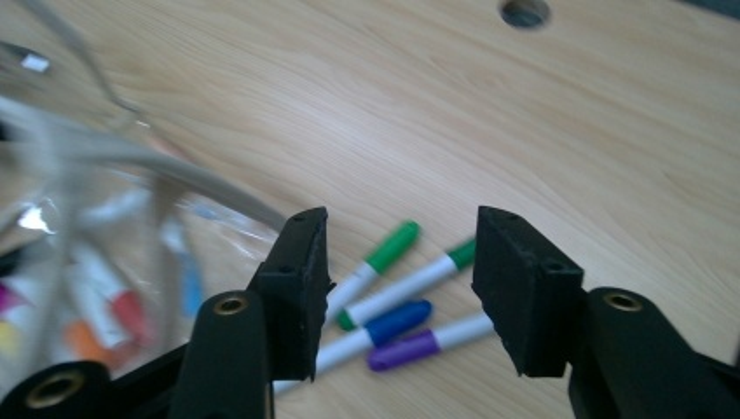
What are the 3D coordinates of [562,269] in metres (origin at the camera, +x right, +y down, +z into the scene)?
(0.037, 0.012, 0.072)

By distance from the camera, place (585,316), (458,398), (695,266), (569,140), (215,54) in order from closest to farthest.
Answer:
(585,316), (458,398), (695,266), (569,140), (215,54)

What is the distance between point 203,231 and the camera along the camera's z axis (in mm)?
300

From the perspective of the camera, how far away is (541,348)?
0.248ft

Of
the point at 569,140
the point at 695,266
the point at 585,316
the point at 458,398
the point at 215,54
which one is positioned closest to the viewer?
the point at 585,316

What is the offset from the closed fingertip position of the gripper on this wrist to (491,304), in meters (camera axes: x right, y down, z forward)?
(0.021, 0.017, -0.021)

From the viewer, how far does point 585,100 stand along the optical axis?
329 millimetres

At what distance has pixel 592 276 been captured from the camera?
0.885ft

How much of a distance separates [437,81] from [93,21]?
14.67 inches

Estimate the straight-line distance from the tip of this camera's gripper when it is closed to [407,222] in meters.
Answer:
0.172

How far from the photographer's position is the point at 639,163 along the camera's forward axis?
0.302 meters

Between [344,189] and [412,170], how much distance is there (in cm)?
5.8

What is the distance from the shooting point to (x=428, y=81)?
1.136ft

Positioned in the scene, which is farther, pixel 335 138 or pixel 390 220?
pixel 335 138

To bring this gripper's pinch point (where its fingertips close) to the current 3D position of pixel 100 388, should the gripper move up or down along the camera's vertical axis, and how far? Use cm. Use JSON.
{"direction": "down", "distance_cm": 2.0}

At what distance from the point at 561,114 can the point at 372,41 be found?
0.187m

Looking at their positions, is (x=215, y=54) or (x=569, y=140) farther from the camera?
(x=215, y=54)

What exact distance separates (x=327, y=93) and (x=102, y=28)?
0.264 metres

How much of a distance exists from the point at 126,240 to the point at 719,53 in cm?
53.7

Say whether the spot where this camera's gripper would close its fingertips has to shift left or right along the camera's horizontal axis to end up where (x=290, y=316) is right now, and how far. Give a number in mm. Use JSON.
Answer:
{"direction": "left", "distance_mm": 24}

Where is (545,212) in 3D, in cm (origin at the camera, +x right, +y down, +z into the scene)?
(13.5, 0.2, 29.1)

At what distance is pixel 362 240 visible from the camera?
0.291 metres

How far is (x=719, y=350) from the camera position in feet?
0.809

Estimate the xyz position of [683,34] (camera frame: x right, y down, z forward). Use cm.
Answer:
(29.2, -16.3, 35.1)

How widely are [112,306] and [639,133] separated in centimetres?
43.0

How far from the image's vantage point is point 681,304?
0.849 ft
